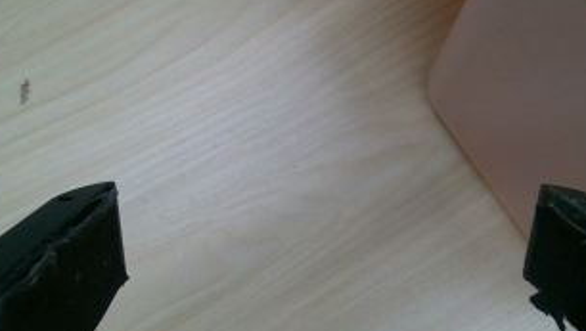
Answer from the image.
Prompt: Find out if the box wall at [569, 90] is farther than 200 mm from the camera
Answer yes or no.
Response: No

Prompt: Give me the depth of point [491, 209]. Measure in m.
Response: 0.209 m

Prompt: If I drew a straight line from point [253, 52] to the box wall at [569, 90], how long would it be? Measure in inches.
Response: 6.3 in

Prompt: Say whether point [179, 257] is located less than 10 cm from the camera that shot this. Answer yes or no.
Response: No

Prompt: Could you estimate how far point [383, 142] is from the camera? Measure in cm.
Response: 22.1 cm

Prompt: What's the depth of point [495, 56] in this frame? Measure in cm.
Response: 15.4 cm

